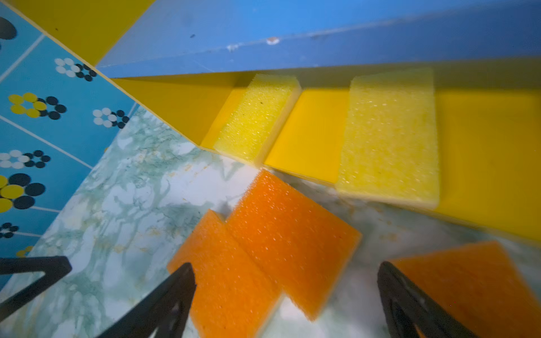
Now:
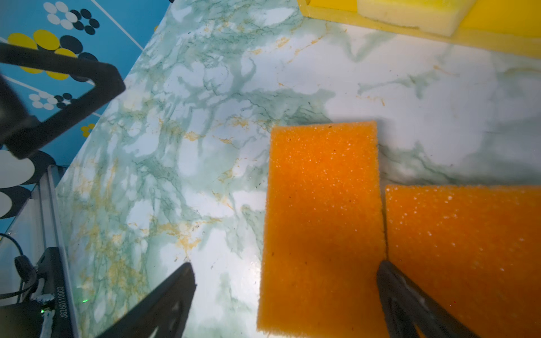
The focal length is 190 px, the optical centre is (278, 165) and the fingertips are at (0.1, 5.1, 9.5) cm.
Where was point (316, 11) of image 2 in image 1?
[205, 148]
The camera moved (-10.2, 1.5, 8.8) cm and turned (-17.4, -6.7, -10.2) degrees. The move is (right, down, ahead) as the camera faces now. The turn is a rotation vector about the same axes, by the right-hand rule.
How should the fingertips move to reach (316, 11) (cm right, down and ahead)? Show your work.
In image 1: (205, 148)
Lens distortion: small
With the camera's turn undone = (205, 148) rotated by (17.4, 6.7, 10.2) degrees = (234, 77)
Shift in x = 234 − 316 = -82 px
Pixels from centre = 234 − 278 = -44 px
Depth = (focal length × move right − pixels from centre × move ahead) / shift = (190 × (-10.2) − (-44) × 8.8) / (-82) = (-1938 − (-387.2)) / (-82) = -1550.8 / (-82) = 18.9 cm
Right of the camera ≈ 3.8 cm
Down from the camera ≈ -14.4 cm
From the fingertips = (right, down, depth) − fingertips = (3.8, -14.4, 18.9) − (0.1, 5.1, 9.5) = (3.7, -19.5, 9.4) cm
Would closing now pinch that exact spot? no
